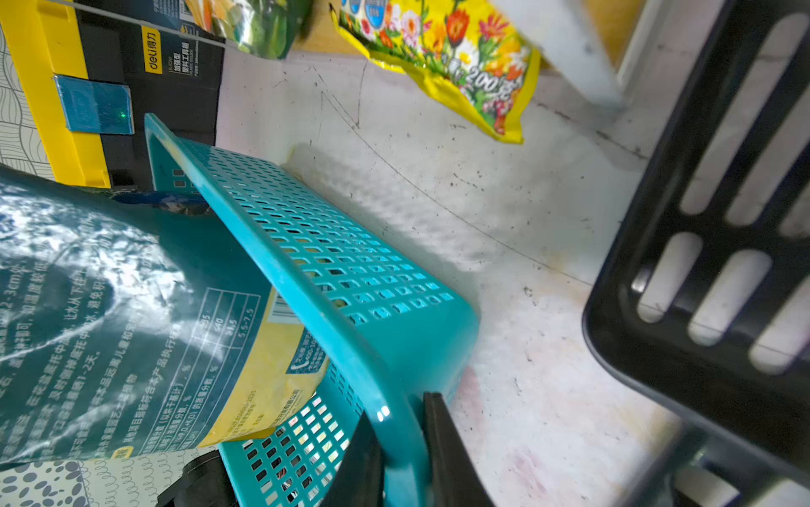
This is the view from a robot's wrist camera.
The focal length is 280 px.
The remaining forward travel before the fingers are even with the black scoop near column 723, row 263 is 2.3 cm.
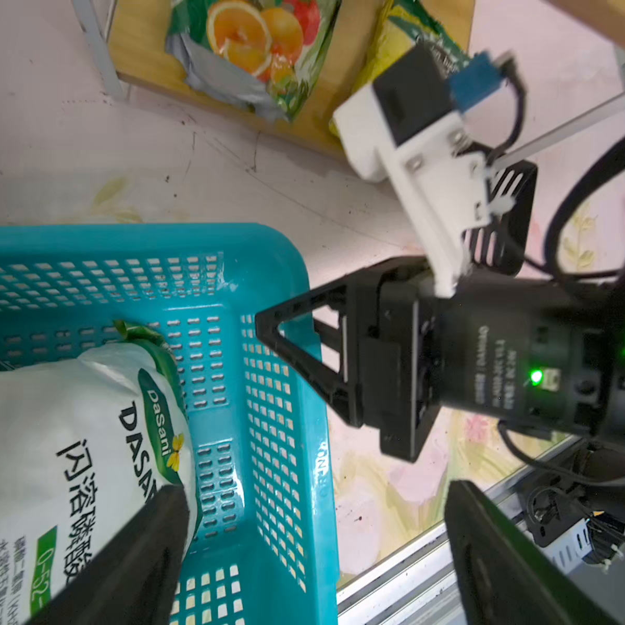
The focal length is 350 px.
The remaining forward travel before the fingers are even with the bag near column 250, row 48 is 20.3 cm.
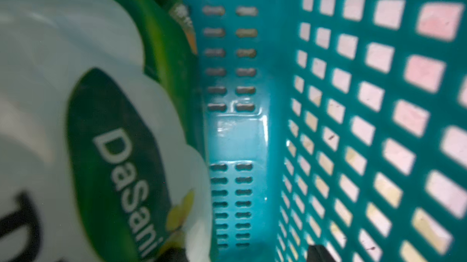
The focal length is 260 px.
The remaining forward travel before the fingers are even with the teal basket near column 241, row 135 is 9.6 cm.
